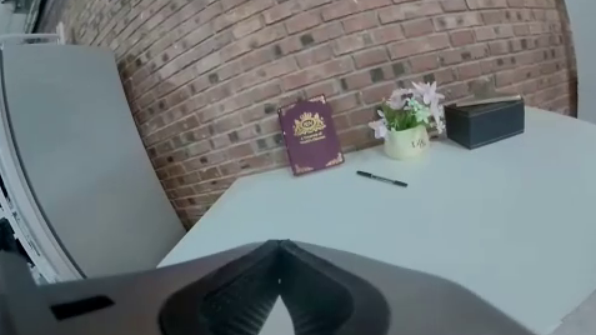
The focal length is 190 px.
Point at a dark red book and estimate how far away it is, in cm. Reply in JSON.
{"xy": [307, 128], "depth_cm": 56.4}
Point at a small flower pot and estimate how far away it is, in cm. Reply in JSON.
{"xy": [402, 145], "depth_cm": 44.0}
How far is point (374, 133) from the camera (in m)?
0.605
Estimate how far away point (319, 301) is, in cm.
6.9
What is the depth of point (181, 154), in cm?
78.9
